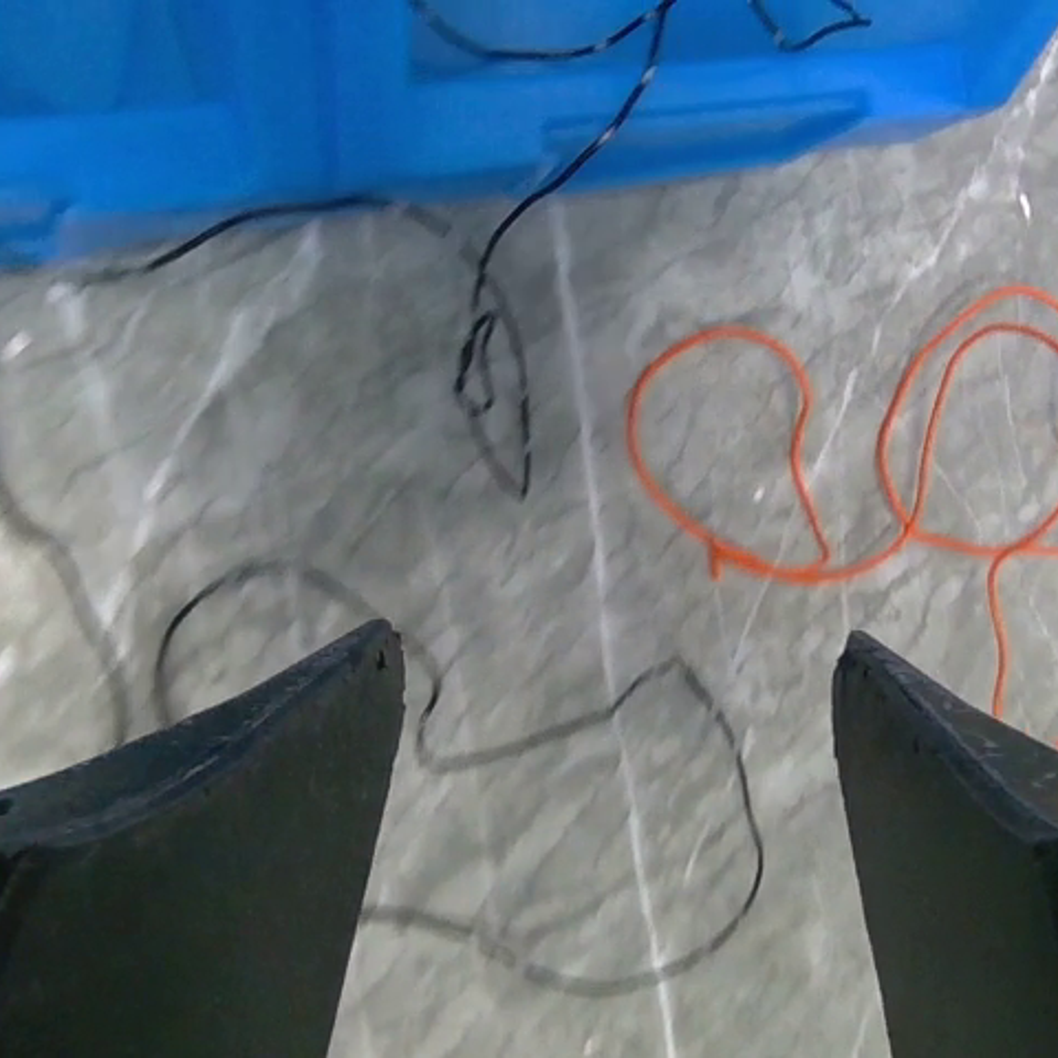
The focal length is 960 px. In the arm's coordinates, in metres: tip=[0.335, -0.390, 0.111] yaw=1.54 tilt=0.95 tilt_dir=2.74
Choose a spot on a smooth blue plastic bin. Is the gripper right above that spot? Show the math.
Smooth blue plastic bin: at (84, 122)
Going straight down, the gripper lands at: (463, 597)
Gap right in the image ≈ -0.075 m
Gap up in the image ≈ 0.079 m
Image right, in the arm's axes = (cos(yaw), sin(yaw)) = (cos(1.54), sin(1.54)) = (0.031, 1.000)
Image up, in the arm's axes = (-sin(yaw), cos(yaw)) = (-1.000, 0.031)
Move = gap right · image right + gap up · image up = -0.075 · (0.031, 1.000) + 0.079 · (-1.000, 0.031) = (-0.081, -0.073) m
Goal = tip + move = (0.335, -0.390) + (-0.081, -0.073) = (0.254, -0.463) m
Distance to move = √((-0.081)² + (-0.073)²) = 0.109 m
Lined up (within 0.02 m)? 0.109 ≥ 0.02, so no
